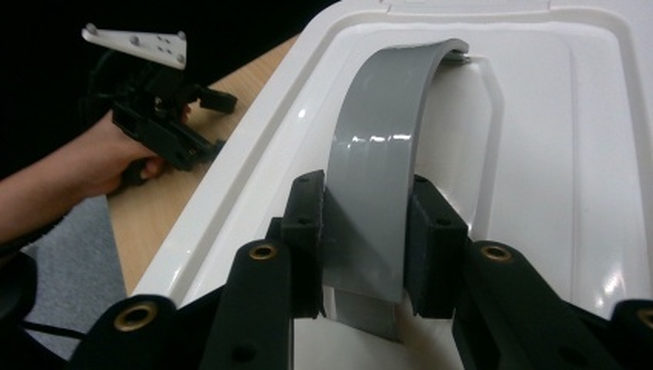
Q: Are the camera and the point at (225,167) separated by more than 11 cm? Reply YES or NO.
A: YES
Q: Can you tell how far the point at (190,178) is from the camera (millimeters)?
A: 367
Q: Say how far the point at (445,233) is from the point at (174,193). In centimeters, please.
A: 34.4
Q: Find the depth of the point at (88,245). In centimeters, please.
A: 120.5
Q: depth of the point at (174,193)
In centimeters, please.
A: 35.8
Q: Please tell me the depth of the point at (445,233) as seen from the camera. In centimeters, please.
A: 7.0
